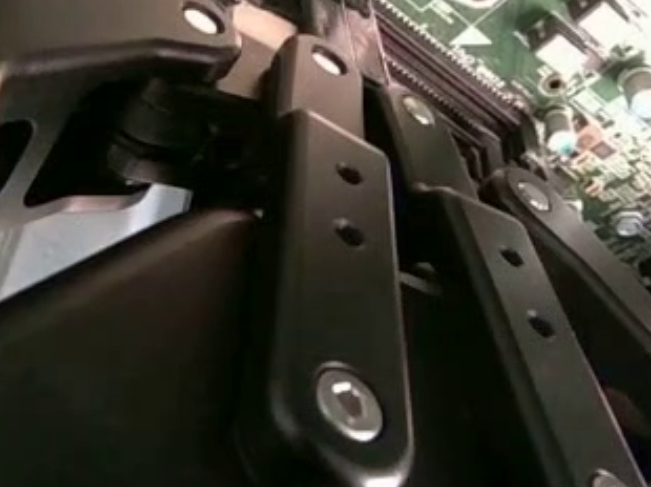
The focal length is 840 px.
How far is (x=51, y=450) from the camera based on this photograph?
6.2 cm

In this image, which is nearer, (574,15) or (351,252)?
(351,252)

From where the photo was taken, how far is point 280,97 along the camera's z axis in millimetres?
112

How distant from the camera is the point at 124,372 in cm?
7.1

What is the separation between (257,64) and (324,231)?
44 mm

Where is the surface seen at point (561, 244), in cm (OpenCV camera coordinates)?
(3.4, 0.0, 12.3)

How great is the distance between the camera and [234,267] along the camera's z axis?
0.289 feet

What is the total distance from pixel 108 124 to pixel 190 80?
0.041 feet

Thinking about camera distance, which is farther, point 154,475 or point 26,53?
point 26,53

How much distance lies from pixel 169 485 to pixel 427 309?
4.4cm

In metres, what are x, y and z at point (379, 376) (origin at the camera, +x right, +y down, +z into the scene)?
(0.005, 0.012, 0.076)

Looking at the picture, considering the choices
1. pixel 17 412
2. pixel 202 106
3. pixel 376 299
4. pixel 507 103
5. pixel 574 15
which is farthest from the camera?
pixel 507 103

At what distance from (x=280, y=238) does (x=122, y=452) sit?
2.9cm

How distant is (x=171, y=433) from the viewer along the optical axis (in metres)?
0.069

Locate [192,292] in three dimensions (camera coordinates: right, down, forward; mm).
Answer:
(-13, 5, 82)

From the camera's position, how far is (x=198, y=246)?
0.088m

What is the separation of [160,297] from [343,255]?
0.064 ft

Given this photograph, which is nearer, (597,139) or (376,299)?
(376,299)

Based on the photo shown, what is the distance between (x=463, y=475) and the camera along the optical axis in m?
0.083

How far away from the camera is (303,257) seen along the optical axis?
84 millimetres

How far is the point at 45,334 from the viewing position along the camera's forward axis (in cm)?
6.9

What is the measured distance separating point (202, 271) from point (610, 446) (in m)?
0.043

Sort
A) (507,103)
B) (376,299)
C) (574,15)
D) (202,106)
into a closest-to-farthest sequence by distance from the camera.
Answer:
(376,299) < (202,106) < (574,15) < (507,103)
